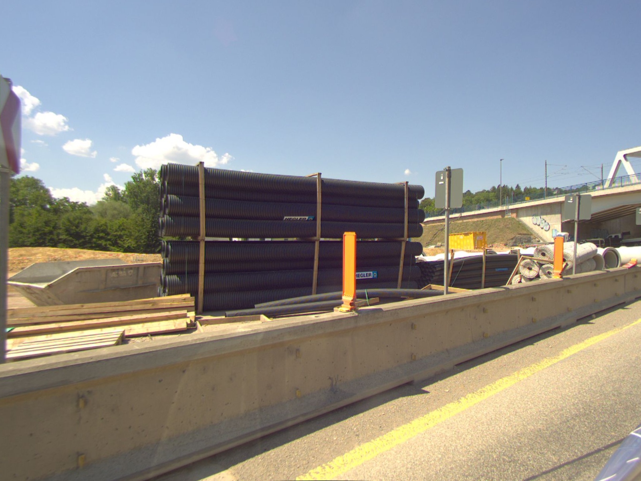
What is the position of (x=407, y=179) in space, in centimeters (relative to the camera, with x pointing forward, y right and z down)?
(966, 211, -143)

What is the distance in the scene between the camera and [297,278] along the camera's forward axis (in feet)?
27.6

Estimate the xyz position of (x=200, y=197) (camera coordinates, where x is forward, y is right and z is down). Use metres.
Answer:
(7.29, -2.20, -0.75)

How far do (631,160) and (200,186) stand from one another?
263 ft

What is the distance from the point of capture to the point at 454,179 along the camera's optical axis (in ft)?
17.4

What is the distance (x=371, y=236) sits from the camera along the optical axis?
30.4 feet

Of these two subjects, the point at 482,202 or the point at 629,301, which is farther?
the point at 482,202

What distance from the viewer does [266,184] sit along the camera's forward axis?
7932mm

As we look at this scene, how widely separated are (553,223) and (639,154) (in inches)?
959

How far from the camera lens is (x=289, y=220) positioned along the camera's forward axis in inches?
325

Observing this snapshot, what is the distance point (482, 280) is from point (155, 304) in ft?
28.8

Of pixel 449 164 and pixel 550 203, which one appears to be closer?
pixel 449 164

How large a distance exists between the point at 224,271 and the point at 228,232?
81 cm

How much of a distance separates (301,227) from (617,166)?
7890 centimetres

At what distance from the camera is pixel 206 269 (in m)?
7.71

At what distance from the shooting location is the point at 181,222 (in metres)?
7.15

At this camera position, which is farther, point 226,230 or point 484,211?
point 484,211

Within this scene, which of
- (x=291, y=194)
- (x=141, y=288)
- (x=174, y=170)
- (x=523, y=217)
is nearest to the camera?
(x=174, y=170)

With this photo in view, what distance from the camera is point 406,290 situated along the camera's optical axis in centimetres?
852

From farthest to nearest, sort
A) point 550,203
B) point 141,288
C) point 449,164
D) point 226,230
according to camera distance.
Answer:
point 550,203 → point 141,288 → point 226,230 → point 449,164

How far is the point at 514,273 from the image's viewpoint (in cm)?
1242

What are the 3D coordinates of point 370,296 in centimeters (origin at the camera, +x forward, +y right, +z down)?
(826, 105, 110)

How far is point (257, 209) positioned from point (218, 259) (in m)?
1.20
